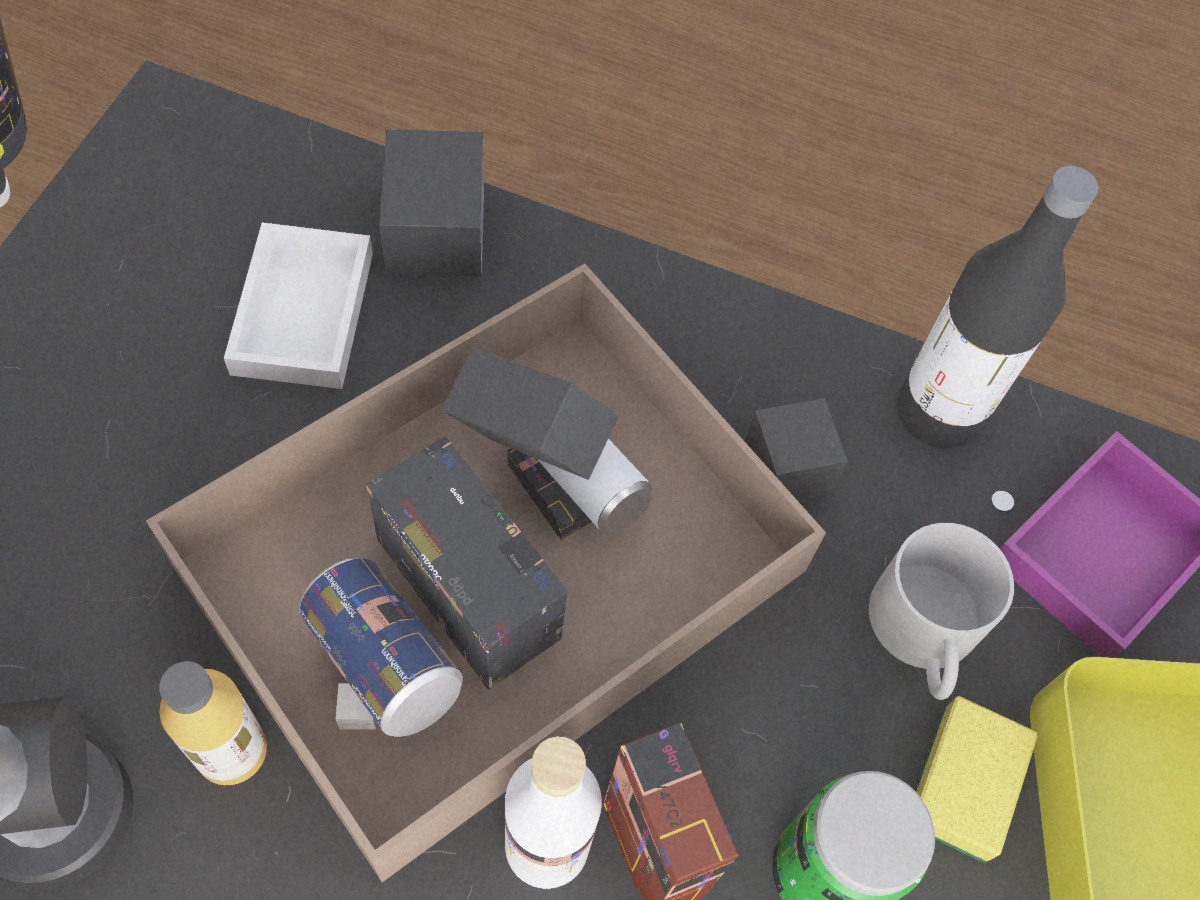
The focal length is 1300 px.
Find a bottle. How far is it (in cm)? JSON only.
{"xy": [551, 814], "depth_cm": 76.4}
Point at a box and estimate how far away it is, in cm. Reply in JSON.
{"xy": [467, 561], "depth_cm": 91.5}
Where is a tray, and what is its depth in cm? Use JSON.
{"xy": [1109, 546], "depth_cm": 106.3}
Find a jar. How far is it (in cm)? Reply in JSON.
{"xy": [856, 842], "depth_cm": 80.0}
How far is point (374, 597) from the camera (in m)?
0.917
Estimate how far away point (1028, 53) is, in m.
2.535
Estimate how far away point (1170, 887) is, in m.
0.938
